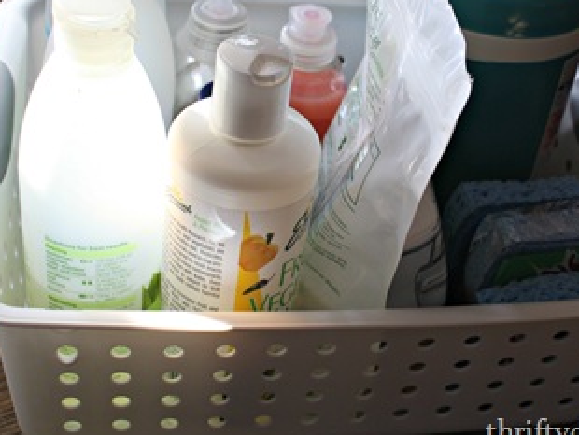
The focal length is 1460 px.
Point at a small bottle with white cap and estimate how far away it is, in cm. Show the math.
Location: (240, 187)
Opposite edges: (223, 308), (258, 38)
Span in pixels = √((258 − 223)² + (308 − 38)²) = 272 px
Actual span ≈ 13.3 cm
Depth = focal length × actual span ÷ span in pixels = 1460 × 13.3 ÷ 272 = 71.4 cm
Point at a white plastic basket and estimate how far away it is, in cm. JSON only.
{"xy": [292, 348], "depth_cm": 73.7}
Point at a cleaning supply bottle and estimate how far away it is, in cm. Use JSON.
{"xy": [94, 159], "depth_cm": 72.0}
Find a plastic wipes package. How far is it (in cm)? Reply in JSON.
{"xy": [383, 127], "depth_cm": 74.3}
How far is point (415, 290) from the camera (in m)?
0.789
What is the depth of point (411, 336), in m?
0.744
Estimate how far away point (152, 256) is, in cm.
77.3
